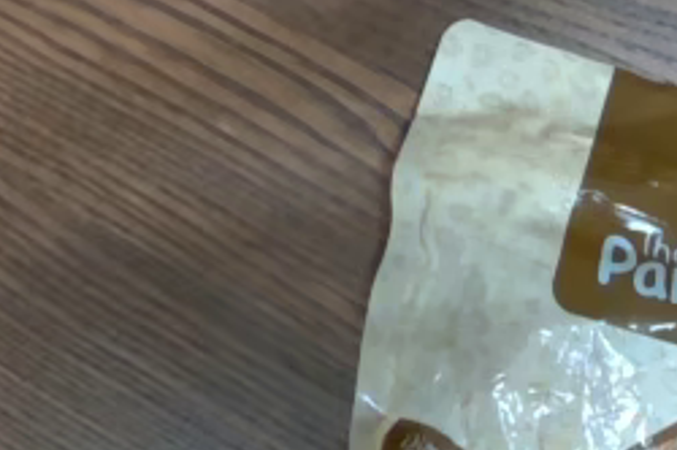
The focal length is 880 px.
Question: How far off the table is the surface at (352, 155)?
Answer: ~0.0cm

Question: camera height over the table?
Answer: ~22.8cm

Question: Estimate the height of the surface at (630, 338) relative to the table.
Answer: ~2.7cm

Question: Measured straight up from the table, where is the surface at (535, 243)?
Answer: ~2.3cm

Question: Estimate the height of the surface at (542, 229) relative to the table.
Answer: ~2.2cm

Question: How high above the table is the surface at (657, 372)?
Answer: ~2.7cm

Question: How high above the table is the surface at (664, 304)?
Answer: ~2.6cm

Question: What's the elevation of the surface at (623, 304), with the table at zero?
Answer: ~2.7cm

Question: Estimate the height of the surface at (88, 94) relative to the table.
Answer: ~0.0cm

